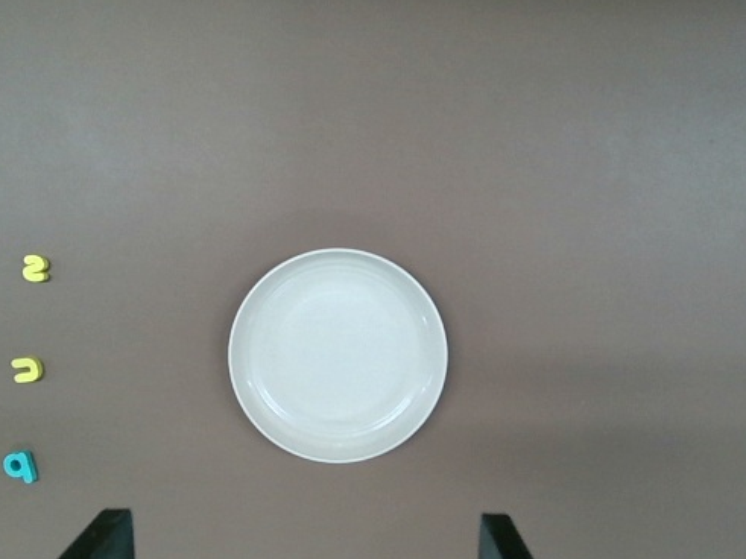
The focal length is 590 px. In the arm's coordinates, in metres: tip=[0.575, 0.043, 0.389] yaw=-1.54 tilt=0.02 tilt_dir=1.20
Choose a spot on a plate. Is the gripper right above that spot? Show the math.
Plate: pixel (338, 344)
Going straight down, the gripper lands at: (341, 331)
Offset right in the picture ≈ -0.003 m
Offset up in the picture ≈ -0.013 m
Picture right, in the arm's axes = (cos(yaw), sin(yaw)) = (cos(-1.54), sin(-1.54)) = (0.031, -1.000)
Picture up, in the arm's axes = (-sin(yaw), cos(yaw)) = (1.000, 0.031)
Move = offset right × picture right + offset up × picture up = -0.003 × (0.031, -1.000) + (-0.013) × (1.000, 0.031) = (-0.013, 0.003) m
New position = tip + move = (0.575, 0.043) + (-0.013, 0.003) = (0.562, 0.046) m
Length of the move = √((-0.013)² + 0.003²) = 0.013 m
Lined up (within 0.02 m)? 0.013 < 0.02, so yes
